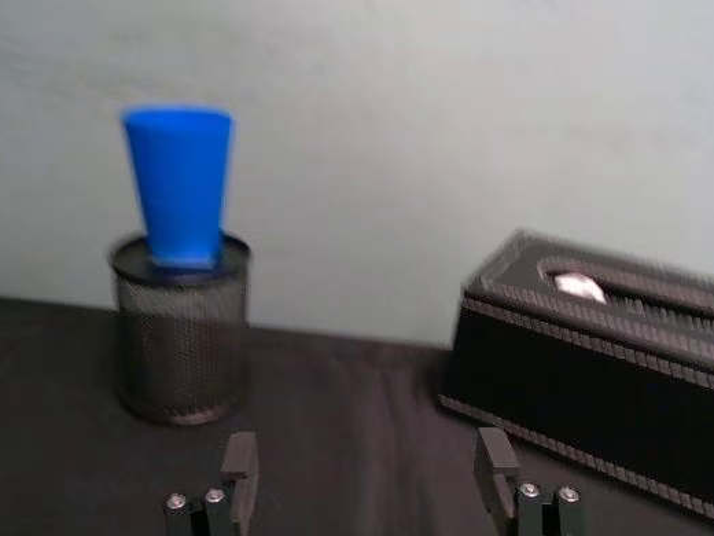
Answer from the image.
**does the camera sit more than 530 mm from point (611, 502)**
Nope

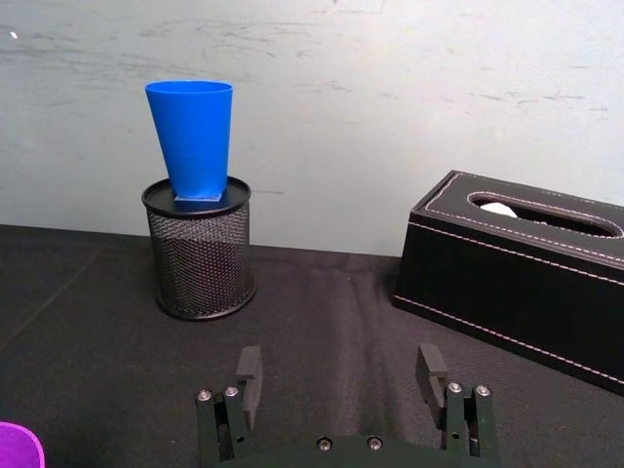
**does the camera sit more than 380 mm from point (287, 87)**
Yep

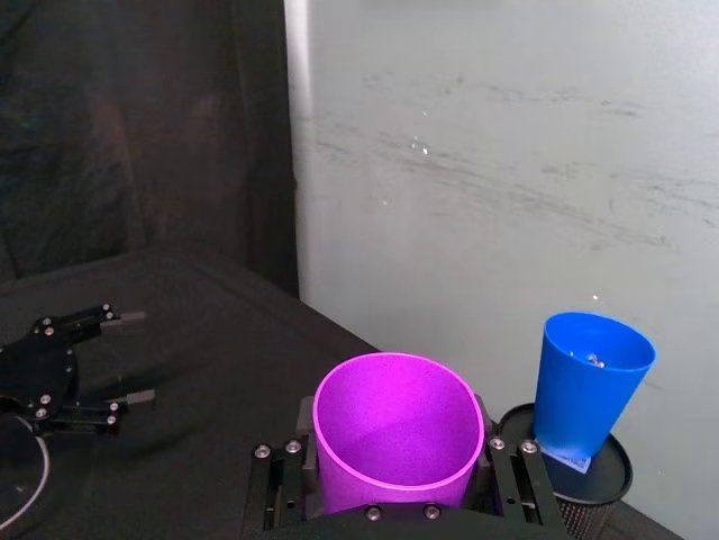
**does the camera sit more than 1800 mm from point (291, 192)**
Nope

